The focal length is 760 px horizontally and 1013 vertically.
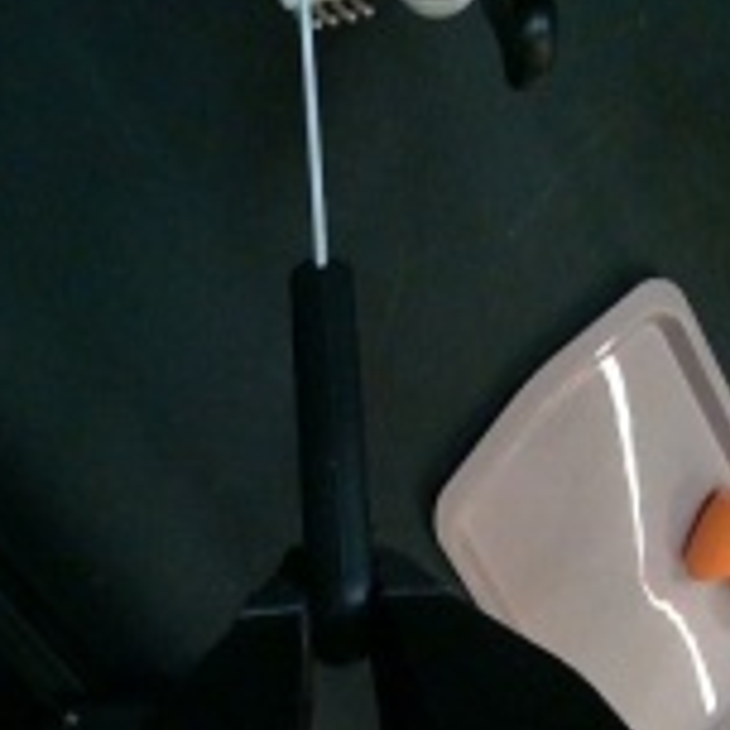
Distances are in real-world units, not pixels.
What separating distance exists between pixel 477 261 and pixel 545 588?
132 millimetres

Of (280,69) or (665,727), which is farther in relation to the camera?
(665,727)

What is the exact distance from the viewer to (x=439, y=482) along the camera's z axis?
0.373 m

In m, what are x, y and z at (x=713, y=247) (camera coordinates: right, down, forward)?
(0.162, -0.040, 0.365)

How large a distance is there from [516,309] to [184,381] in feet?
0.513

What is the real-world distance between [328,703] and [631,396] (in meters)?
0.193

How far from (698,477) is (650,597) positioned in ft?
0.173

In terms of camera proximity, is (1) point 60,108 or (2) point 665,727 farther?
(2) point 665,727

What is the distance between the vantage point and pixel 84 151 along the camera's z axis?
1.055 ft

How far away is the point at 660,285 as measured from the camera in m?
0.359

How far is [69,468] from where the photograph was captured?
349mm

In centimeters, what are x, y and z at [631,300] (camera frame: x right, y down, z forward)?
(12.3, -2.2, 35.9)

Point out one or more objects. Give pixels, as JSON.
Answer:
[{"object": "cleaver", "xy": [319, 377]}]

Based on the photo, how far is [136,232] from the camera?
331mm

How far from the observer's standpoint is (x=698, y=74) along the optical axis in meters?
0.347

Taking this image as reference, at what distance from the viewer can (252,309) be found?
1.130ft

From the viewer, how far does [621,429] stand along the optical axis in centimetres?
37.4
